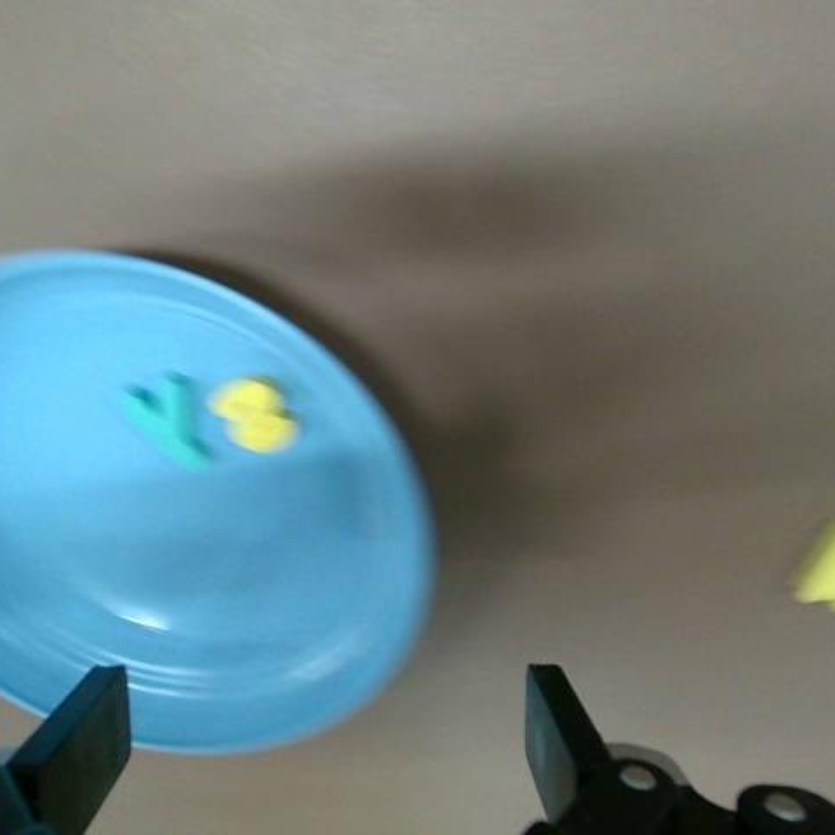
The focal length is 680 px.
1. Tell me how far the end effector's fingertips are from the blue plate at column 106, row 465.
roughly 0.117 metres
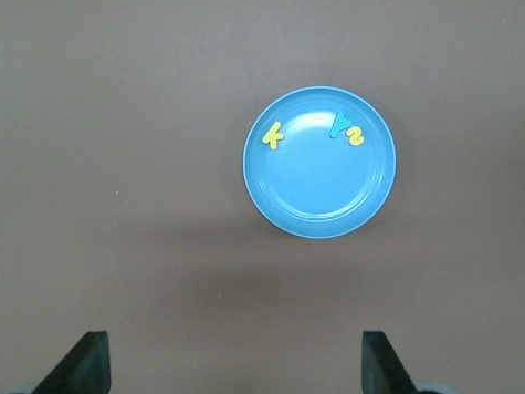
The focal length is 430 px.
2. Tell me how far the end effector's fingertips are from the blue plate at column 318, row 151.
roughly 0.422 metres
